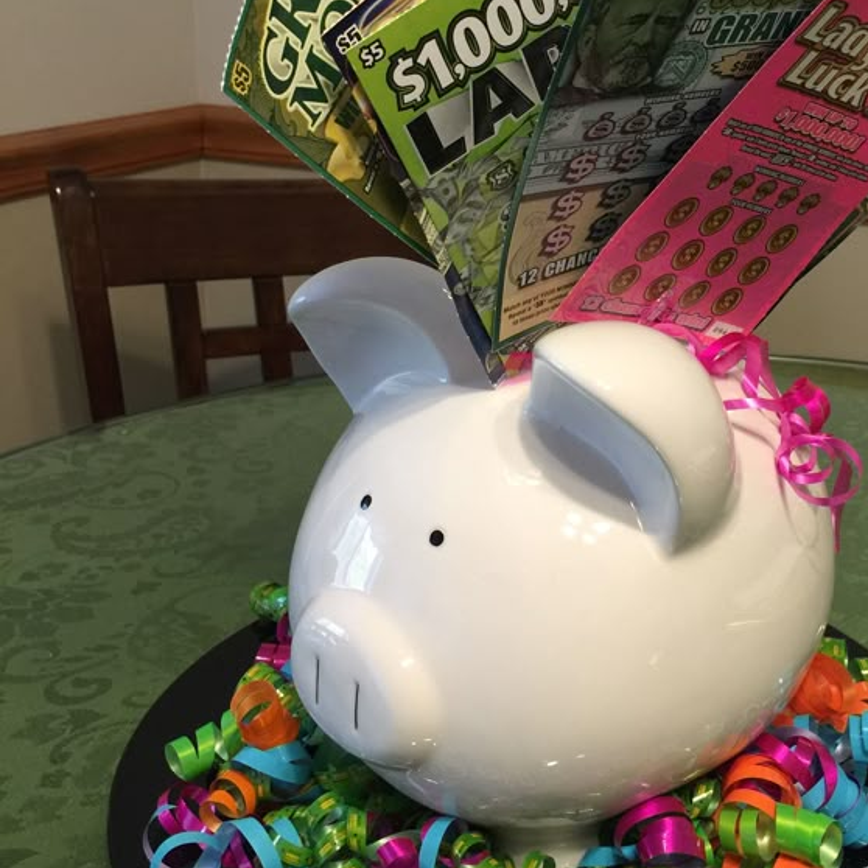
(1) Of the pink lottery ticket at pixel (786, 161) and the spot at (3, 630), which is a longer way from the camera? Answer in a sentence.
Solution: Seen from the camera, of the pink lottery ticket at pixel (786, 161) and the spot at (3, 630) the further one is the spot at (3, 630).
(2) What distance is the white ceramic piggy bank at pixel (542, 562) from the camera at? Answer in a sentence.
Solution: The white ceramic piggy bank at pixel (542, 562) has a depth from the camera of 68.2cm.
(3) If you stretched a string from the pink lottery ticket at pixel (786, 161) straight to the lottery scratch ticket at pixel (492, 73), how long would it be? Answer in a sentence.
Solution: Measured in 3D, the distance from the pink lottery ticket at pixel (786, 161) to the lottery scratch ticket at pixel (492, 73) is 11.8cm.
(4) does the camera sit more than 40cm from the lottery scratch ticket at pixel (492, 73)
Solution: Yes
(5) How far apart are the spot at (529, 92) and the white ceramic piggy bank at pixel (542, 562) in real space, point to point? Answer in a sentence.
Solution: distance from the spot at (529, 92) to the white ceramic piggy bank at pixel (542, 562) is roughly 16.0cm
